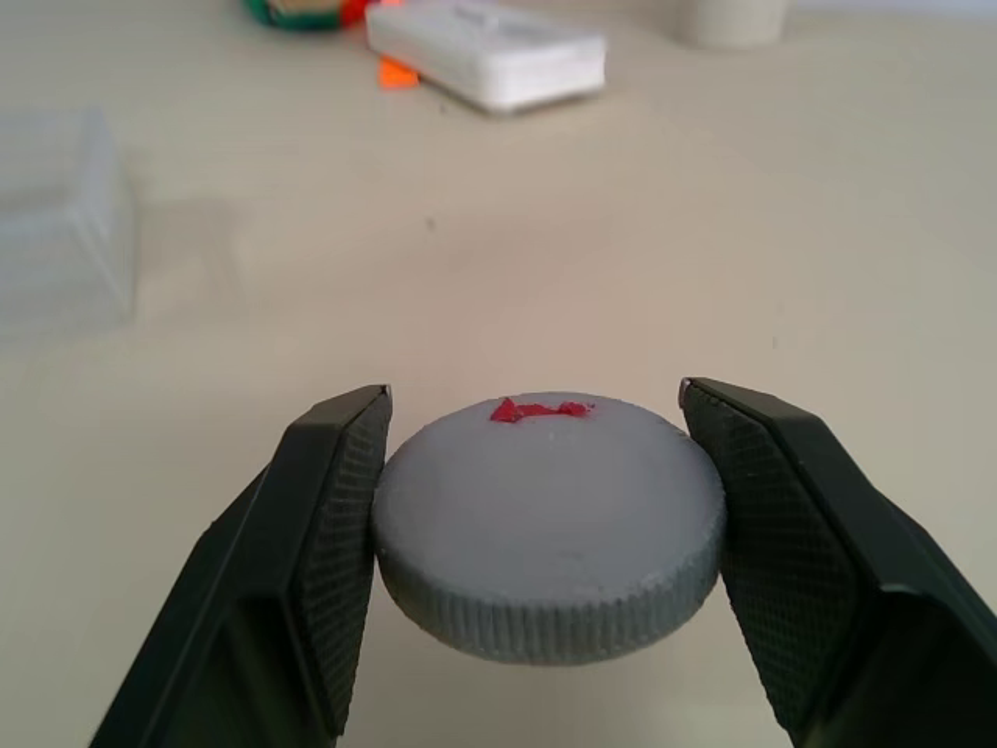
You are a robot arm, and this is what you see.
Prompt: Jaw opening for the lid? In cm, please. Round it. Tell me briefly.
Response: Edge to edge, the lid spans 4 cm.

